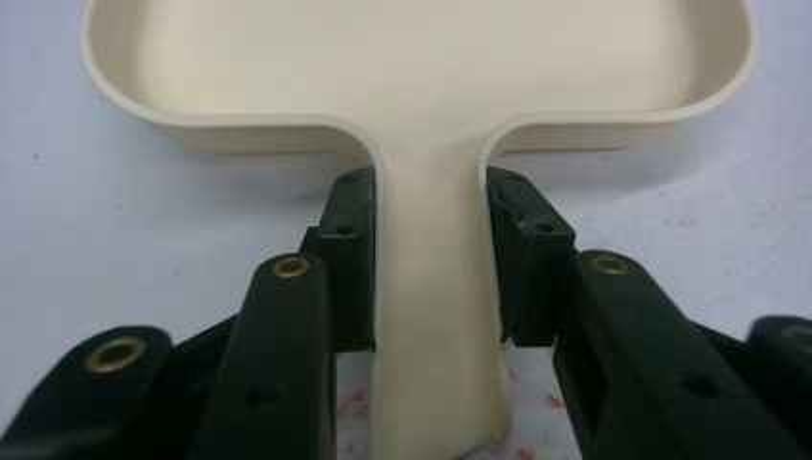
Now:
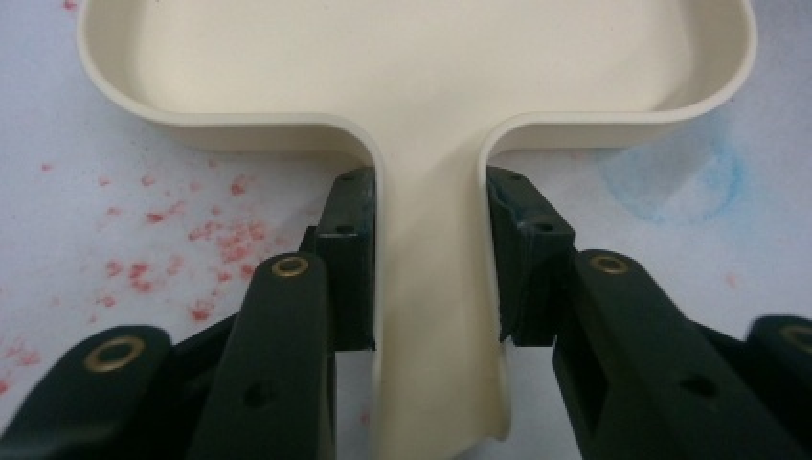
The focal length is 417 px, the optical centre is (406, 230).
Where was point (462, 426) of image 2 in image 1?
moved
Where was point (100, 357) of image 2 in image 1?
on the gripper
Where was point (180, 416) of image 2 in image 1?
on the gripper
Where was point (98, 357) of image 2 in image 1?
on the gripper
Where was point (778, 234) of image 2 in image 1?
out of view
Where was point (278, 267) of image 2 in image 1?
on the gripper
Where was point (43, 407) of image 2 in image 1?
on the gripper
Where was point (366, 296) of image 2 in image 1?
on the gripper
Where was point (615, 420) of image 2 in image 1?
on the gripper
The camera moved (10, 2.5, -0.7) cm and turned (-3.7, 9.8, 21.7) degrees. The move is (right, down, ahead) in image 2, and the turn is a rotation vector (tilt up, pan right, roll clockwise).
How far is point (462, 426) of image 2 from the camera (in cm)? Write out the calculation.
Match in image 1: it moved, so can't triangulate
Depth ≈ 9.1 cm
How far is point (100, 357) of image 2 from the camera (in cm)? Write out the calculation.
Match in image 1: it moves with the camera, so can't triangulate
Depth ≈ 5.2 cm
